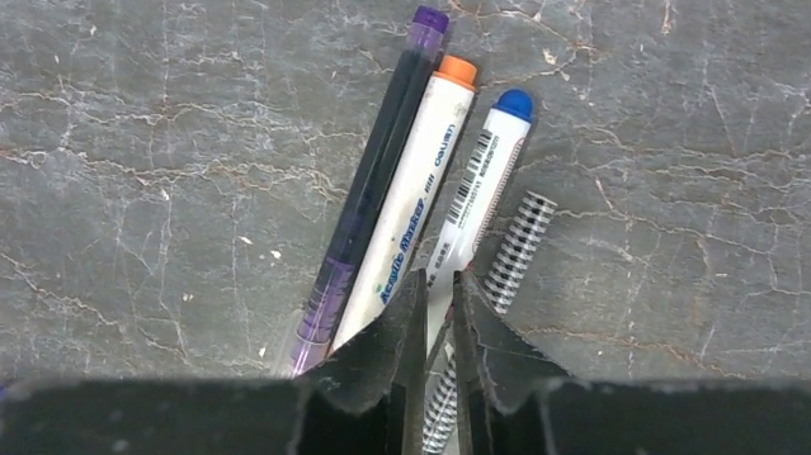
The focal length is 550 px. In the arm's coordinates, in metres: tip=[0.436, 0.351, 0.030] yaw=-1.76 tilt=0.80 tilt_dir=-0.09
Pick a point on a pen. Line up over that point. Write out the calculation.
Pen: at (451, 91)
Where the gripper would land: (444, 274)
Offset right in the picture ≈ 0.003 m
Offset up in the picture ≈ 0.052 m
Picture right, in the arm's axes = (cos(yaw), sin(yaw)) = (cos(-1.76), sin(-1.76)) = (-0.188, -0.982)
Picture up, in the arm's axes = (-sin(yaw), cos(yaw)) = (0.982, -0.188)
Move = offset right × picture right + offset up × picture up = 0.003 × (-0.188, -0.982) + 0.052 × (0.982, -0.188) = (0.050, -0.013) m
Goal = tip + move = (0.436, 0.351) + (0.050, -0.013) = (0.486, 0.338) m
Length of the move = √(0.050² + (-0.013)²) = 0.052 m
Already lined up (within 0.02 m)? 0.052 ≥ 0.02, so no
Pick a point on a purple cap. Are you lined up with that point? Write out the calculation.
Purple cap: at (428, 18)
Where the gripper would land: (444, 274)
Offset right in the picture ≈ -0.004 m
Offset up in the picture ≈ 0.072 m
Picture right, in the arm's axes = (cos(yaw), sin(yaw)) = (cos(-1.76), sin(-1.76)) = (-0.188, -0.982)
Picture up, in the arm's axes = (-sin(yaw), cos(yaw)) = (0.982, -0.188)
Move = offset right × picture right + offset up × picture up = -0.004 × (-0.188, -0.982) + 0.072 × (0.982, -0.188) = (0.071, -0.010) m
Goal = tip + move = (0.436, 0.351) + (0.071, -0.010) = (0.507, 0.341) m
Length of the move = √(0.071² + (-0.010)²) = 0.072 m
Lined up (within 0.02 m)? 0.072 ≥ 0.02, so no
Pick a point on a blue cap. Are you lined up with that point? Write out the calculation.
Blue cap: at (514, 103)
Where the gripper would land: (444, 274)
Offset right in the picture ≈ 0.020 m
Offset up in the picture ≈ 0.049 m
Picture right, in the arm's axes = (cos(yaw), sin(yaw)) = (cos(-1.76), sin(-1.76)) = (-0.188, -0.982)
Picture up, in the arm's axes = (-sin(yaw), cos(yaw)) = (0.982, -0.188)
Move = offset right × picture right + offset up × picture up = 0.020 × (-0.188, -0.982) + 0.049 × (0.982, -0.188) = (0.044, -0.029) m
Goal = tip + move = (0.436, 0.351) + (0.044, -0.029) = (0.480, 0.322) m
Length of the move = √(0.044² + (-0.029)²) = 0.053 m
Lined up (within 0.02 m)? 0.053 ≥ 0.02, so no
